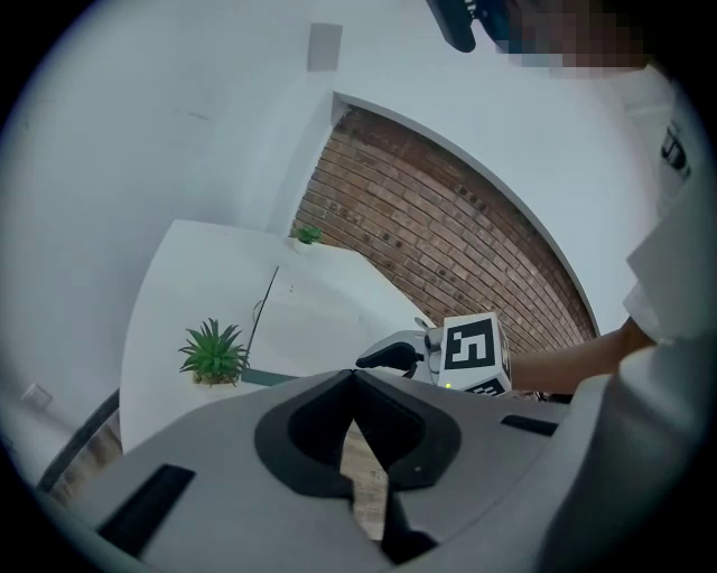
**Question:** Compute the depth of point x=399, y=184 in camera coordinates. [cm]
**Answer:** approximately 75.3 centimetres

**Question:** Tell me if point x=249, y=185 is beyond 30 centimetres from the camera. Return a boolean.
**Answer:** true

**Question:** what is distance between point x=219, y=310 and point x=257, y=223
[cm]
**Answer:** approximately 66.3 centimetres

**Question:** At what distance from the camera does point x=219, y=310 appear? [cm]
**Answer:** approximately 23.6 centimetres

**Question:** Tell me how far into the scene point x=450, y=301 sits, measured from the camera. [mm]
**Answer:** approximately 941 millimetres

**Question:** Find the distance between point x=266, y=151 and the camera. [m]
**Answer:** approximately 0.587 metres

